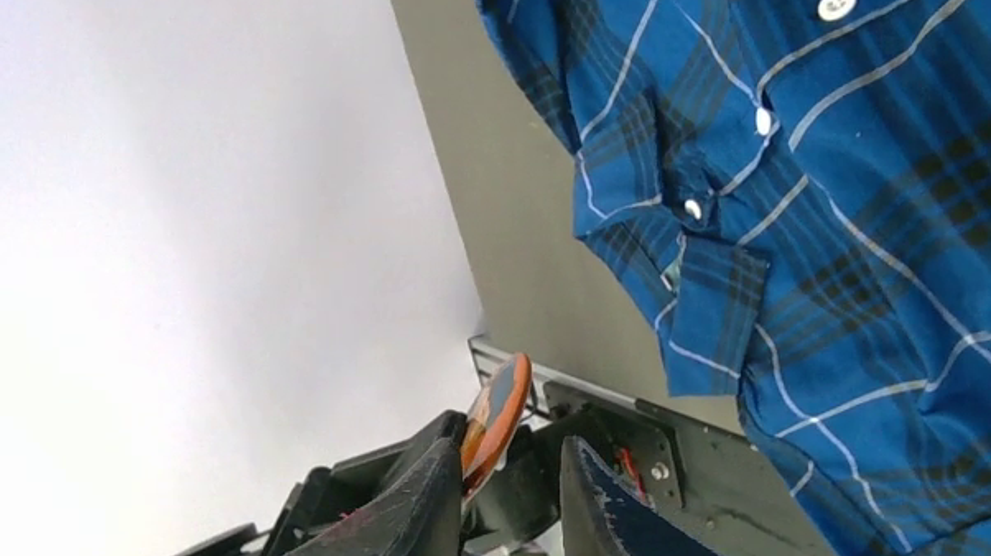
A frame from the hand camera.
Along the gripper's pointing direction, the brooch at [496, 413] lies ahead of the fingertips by 0.4 inches.
